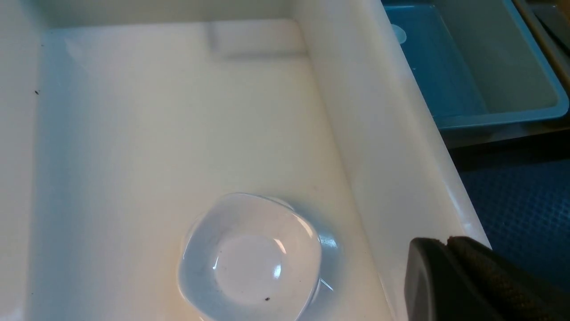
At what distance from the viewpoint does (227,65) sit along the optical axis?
521mm

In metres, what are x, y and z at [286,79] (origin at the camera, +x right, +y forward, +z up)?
(0.000, 0.527, 0.113)

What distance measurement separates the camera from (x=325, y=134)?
19.60 inches

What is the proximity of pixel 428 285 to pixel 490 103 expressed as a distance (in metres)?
0.542

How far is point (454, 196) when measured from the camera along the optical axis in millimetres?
316

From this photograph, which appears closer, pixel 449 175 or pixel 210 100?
pixel 449 175

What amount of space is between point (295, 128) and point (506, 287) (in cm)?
41.2

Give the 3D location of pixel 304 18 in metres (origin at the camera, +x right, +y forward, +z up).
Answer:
(0.025, 0.541, 0.197)

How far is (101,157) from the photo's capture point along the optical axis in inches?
17.19

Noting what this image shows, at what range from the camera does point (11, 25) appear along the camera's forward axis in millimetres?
416

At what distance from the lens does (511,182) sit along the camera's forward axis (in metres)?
0.511

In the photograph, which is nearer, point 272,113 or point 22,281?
point 22,281

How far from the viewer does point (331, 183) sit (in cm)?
46.8

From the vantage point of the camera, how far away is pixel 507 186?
50.7 centimetres

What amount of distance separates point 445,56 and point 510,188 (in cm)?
22.0

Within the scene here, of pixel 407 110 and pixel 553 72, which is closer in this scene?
pixel 407 110

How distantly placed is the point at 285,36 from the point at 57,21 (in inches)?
11.18
